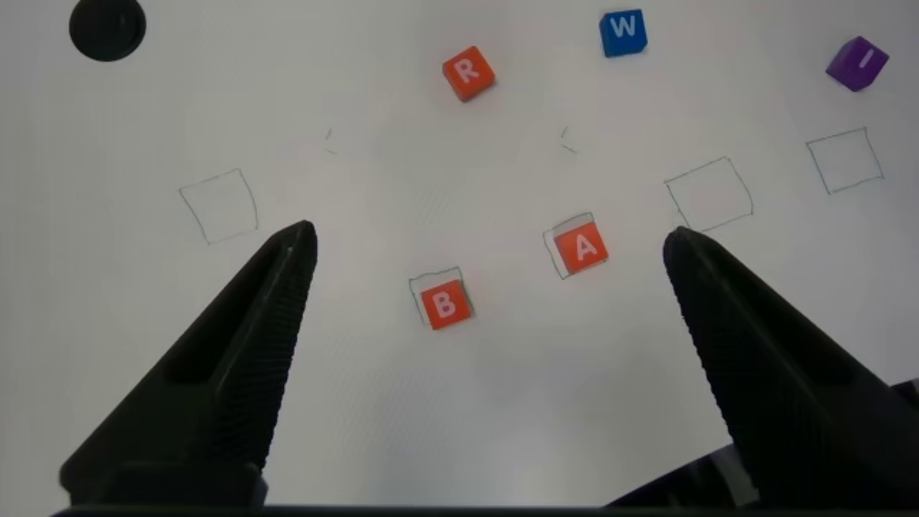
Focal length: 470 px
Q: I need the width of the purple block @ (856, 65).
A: 0.036 m.
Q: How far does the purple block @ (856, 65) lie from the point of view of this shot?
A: 0.364 m.
